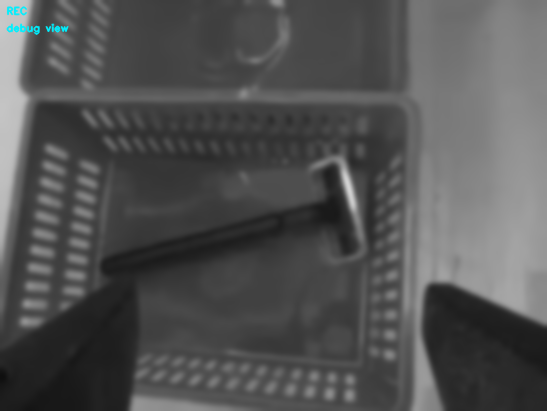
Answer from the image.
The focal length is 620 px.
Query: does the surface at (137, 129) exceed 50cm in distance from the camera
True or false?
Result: false
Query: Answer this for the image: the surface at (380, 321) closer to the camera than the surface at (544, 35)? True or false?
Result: true
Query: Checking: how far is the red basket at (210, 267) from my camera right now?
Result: approx. 27.7cm
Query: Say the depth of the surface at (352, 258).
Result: approx. 26.3cm
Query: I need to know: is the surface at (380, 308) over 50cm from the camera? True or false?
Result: false
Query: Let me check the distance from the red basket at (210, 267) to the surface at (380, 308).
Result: approx. 7.8cm
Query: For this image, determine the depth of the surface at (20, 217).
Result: approx. 23.6cm
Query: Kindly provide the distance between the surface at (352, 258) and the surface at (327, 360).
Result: approx. 4.4cm
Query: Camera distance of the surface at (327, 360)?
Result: approx. 26.3cm
